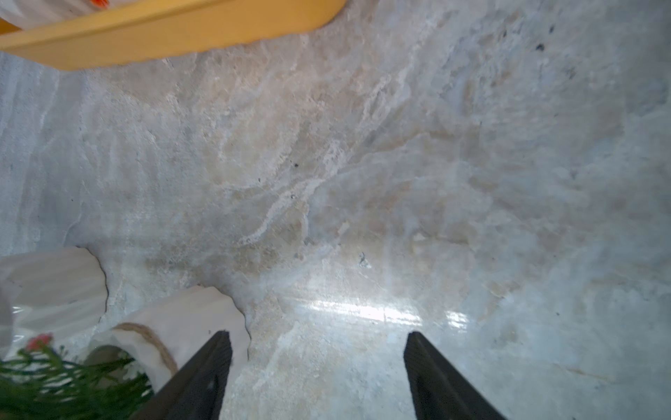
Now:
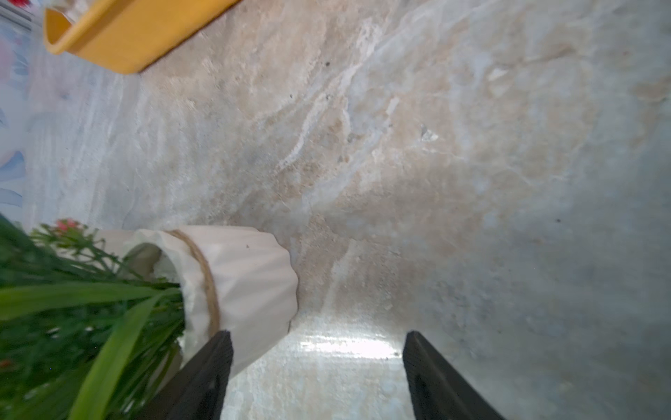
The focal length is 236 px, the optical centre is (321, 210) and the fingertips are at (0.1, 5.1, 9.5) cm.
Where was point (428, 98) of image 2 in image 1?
[370, 234]
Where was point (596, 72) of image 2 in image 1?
[475, 264]
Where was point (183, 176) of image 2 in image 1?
[142, 212]
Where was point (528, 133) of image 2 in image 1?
[427, 288]
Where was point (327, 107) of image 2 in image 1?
[290, 206]
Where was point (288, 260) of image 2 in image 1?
[243, 322]
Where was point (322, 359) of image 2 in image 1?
[263, 398]
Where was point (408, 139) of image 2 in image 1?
[350, 260]
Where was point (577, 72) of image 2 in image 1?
[465, 259]
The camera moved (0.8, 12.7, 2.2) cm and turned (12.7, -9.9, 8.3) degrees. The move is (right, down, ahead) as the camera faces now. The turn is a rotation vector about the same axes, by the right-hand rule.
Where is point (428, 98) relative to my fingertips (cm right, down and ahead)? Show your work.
Match in image 1: (370, 234)
Lens distortion: small
Corrected for the turn = (370, 234) rotated by (-12.7, 9.9, -8.3) degrees = (425, 280)
Parallax in y = 280 - 98 = 182 px
Pixels from centre = 280 - 210 = 70 px
Depth = (focal length * move down - pixels from centre * move ahead) / parallax = (236 * 12.7 - 70 * 2.2) / 182 = (2997.2 - 154) / 182 = 2843.2 / 182 = 15.6 cm
Right of the camera ~ 7.2 cm
Down from the camera ~ -7.0 cm
From the fingertips = (right, down, depth) - fingertips = (7.2, -7.0, 15.6) - (0.1, 5.1, 9.5) = (7.1, -12.1, 6.1) cm
Between the fingers? no
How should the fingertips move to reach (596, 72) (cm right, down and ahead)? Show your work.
Match in image 1: (475, 264)
Lens distortion: small
Corrected for the turn = (475, 264) rotated by (-12.7, 9.9, -8.3) degrees = (569, 304)
Parallax in y = 304 - 72 = 232 px
Pixels from centre = 304 - 210 = 94 px
Depth = (focal length * move down - pixels from centre * move ahead) / parallax = (236 * 12.7 - 94 * 2.2) / 232 = (2997.2 - 206.8) / 232 = 2790.4 / 232 = 12.0 cm
Right of the camera ~ 14.0 cm
Down from the camera ~ -6.5 cm
From the fingertips = (right, down, depth) - fingertips = (14.0, -6.5, 12.0) - (0.1, 5.1, 9.5) = (13.9, -11.6, 2.5) cm
Between the fingers? no
